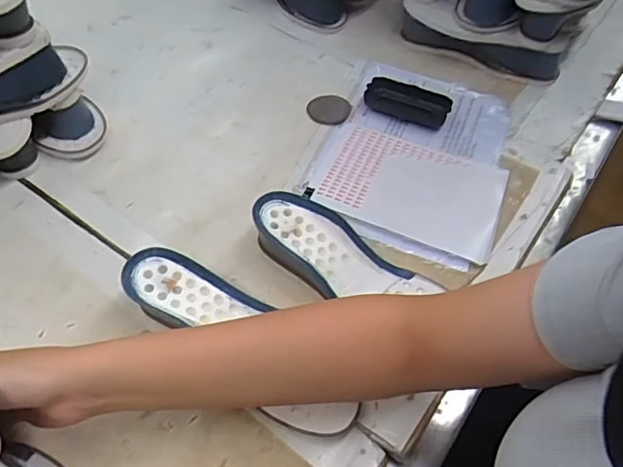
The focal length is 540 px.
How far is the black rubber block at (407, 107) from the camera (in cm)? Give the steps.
Opposite edges: (365, 89), (447, 116)
Real size: about 11.4 cm
Size in the image = sqrt((447 - 365)^2 + (116 - 89)^2) = 86 px
Distance from the camera = focal length * real size / size in the image = 540 * 11.4 / 86 = 71.6 cm
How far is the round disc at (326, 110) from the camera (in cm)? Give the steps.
Opposite edges: (306, 110), (351, 110)
Real size: about 6.1 cm
Size in the image = 351 - 306 = 45 px
Distance from the camera = focal length * real size / size in the image = 540 * 6.1 / 45 = 73.2 cm
